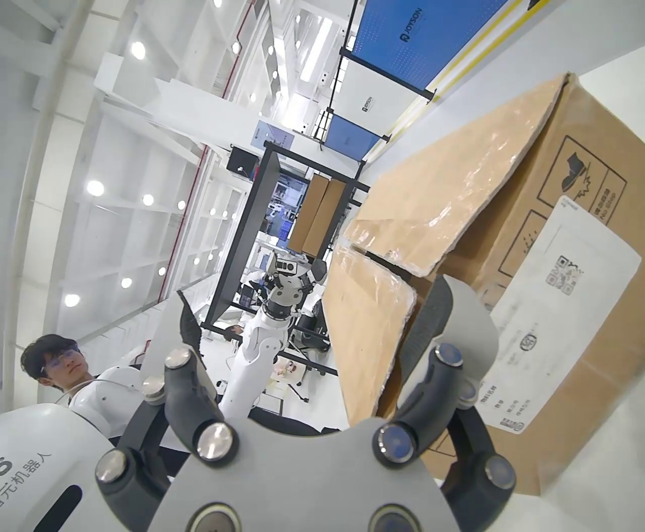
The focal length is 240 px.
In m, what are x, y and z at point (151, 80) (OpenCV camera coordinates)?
(-2.593, -2.792, 3.531)

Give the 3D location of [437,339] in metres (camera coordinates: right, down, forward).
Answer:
(0.038, 0.025, 0.078)

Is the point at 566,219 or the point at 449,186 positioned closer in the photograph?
the point at 566,219

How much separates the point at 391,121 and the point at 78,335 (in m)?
5.666

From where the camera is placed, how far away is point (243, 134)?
11.831 feet

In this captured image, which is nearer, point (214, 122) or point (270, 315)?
point (270, 315)

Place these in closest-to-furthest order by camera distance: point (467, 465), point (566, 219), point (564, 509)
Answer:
point (467, 465)
point (566, 219)
point (564, 509)

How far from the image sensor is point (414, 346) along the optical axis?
8.9cm

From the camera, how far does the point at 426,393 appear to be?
0.218 ft

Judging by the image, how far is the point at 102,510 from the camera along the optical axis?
0.271 metres

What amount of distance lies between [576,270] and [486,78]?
6.182ft

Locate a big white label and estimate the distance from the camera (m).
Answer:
[558, 281], 0.133 m

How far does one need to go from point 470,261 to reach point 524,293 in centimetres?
3.4

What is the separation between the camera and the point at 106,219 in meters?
3.916

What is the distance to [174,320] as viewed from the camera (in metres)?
0.100

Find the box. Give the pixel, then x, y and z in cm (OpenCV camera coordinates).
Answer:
[504, 177], at (9.4, -4.3, 12.1)

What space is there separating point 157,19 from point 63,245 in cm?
350.5

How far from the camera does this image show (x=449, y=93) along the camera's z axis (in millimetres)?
1807

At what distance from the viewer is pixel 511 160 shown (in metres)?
0.121
